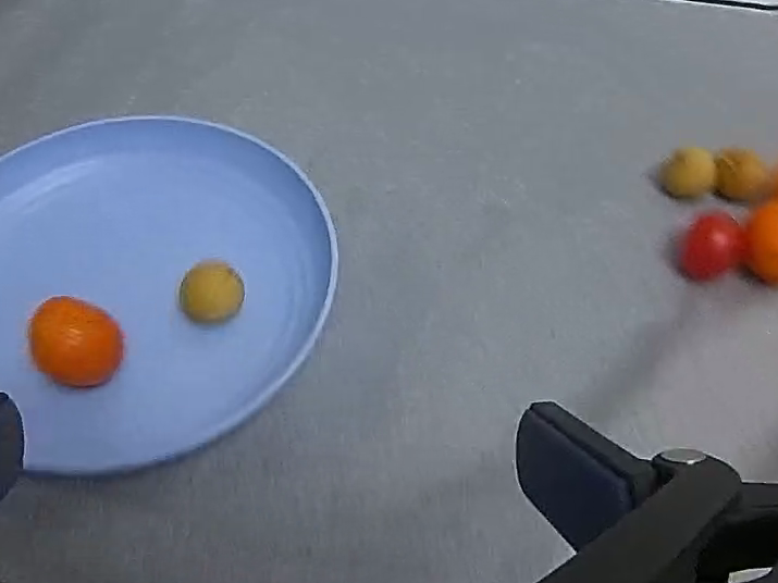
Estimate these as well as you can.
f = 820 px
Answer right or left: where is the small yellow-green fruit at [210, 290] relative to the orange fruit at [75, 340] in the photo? Right.
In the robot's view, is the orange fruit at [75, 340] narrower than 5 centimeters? Yes.
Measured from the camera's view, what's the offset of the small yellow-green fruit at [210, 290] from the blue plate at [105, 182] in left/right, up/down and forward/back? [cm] Right by 5.8 centimeters / down by 4.7 centimeters / back by 7.0 centimeters.
